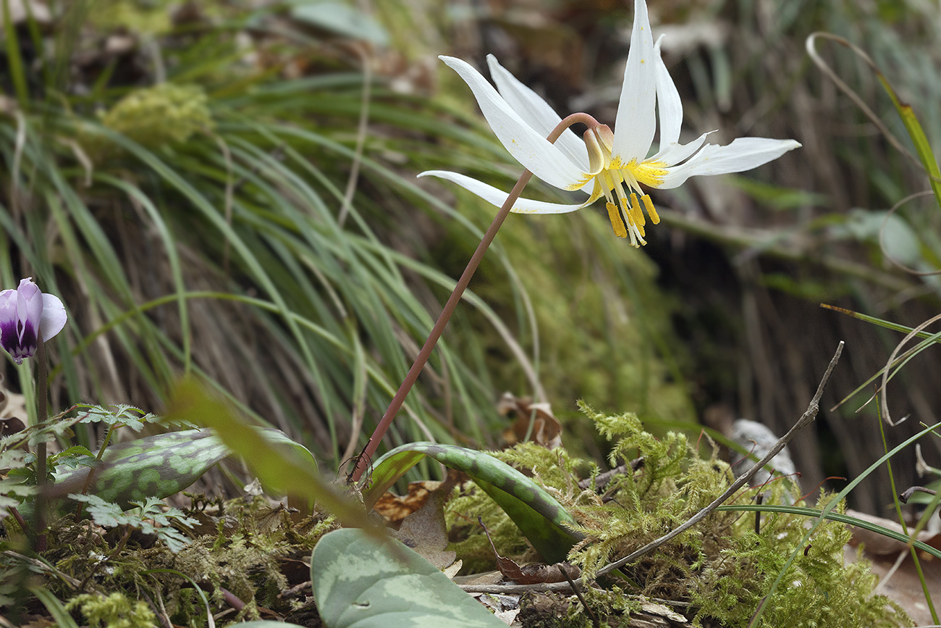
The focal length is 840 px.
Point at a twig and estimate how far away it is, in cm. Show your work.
Location: (716, 501)
Edge pixels: (465, 589), (843, 342)
Span in the image = sqrt((843 - 465)^2 + (589 - 342)^2) = 452 px
Physical span: about 10.1 cm
Distance = focal length * physical span / span in the image = 840 * 10.1 / 452 = 18.8 cm
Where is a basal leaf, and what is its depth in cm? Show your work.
Location: (158, 464)
Edge pixels: (56, 489), (301, 445)
Span in the image = sqrt((301 - 56)^2 + (489 - 445)^2) = 249 px
Physical span: about 5.7 cm
Distance = focal length * physical span / span in the image = 840 * 5.7 / 249 = 19.2 cm
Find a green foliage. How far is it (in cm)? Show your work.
Location: (497, 486)
Edge pixels: (389, 452), (580, 534)
Span in the image = sqrt((580 - 389)^2 + (534 - 452)^2) = 208 px
Physical span: about 5.1 cm
Distance = focal length * physical span / span in the image = 840 * 5.1 / 208 = 20.6 cm
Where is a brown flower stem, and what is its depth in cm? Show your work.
Location: (452, 305)
Edge pixels: (347, 480), (573, 113)
Span in the image = sqrt((573 - 347)^2 + (480 - 113)^2) = 431 px
Physical span: about 11.0 cm
Distance = focal length * physical span / span in the image = 840 * 11.0 / 431 = 21.4 cm
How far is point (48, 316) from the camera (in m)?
0.187
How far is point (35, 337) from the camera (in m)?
0.183
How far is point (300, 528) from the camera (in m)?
0.213
